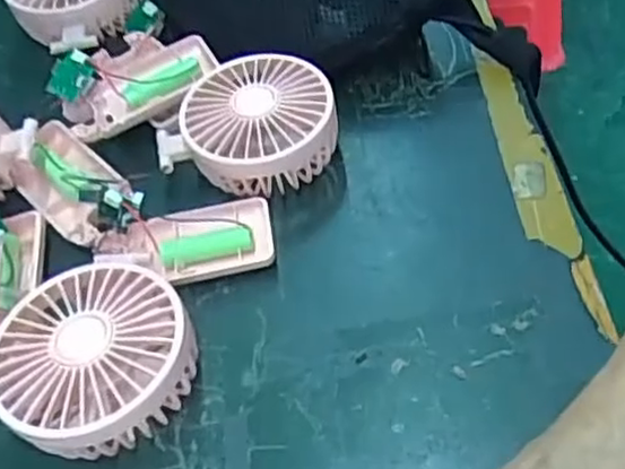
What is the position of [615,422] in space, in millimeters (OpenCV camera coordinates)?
(100, 62, 243)

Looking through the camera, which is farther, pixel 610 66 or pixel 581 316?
pixel 610 66

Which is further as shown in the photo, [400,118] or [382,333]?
[400,118]

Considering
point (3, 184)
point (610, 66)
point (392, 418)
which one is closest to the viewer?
point (392, 418)

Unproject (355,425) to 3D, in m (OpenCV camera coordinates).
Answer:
(0.022, 0.090, 0.364)

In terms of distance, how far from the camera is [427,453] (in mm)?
349

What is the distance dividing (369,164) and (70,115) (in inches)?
7.34

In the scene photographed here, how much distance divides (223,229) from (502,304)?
0.510 ft

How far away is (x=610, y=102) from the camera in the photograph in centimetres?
149.6

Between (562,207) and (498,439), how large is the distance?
0.458ft

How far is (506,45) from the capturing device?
1.551ft

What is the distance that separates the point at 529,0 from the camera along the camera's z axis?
1483 mm

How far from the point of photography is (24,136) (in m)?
0.457

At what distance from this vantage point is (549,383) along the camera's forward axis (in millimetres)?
358

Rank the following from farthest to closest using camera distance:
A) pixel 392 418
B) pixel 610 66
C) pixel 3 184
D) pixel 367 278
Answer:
pixel 610 66 > pixel 3 184 > pixel 367 278 > pixel 392 418

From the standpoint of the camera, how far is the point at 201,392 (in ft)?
1.274

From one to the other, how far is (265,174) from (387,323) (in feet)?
0.355

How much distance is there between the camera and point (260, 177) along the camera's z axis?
1.415ft

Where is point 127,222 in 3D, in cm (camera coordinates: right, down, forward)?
(-9.7, -0.7, 43.0)

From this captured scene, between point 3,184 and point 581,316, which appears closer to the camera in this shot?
point 581,316

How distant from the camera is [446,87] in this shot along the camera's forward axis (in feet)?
1.609

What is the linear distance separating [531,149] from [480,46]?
0.086m

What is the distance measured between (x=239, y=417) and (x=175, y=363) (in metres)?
0.046
